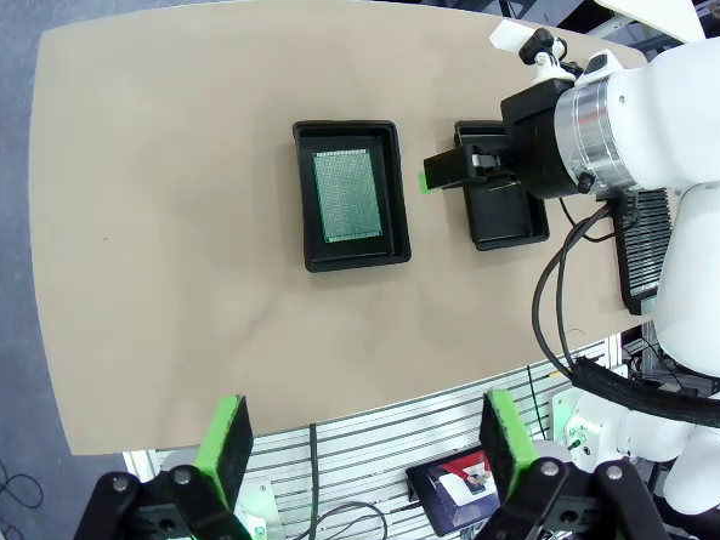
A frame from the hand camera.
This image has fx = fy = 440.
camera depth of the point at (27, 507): 110.1cm.
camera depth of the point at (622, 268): 71.5cm.
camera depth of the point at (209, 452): 11.0cm.
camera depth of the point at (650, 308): 69.4cm.
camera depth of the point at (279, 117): 54.8cm.
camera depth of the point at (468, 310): 62.5cm.
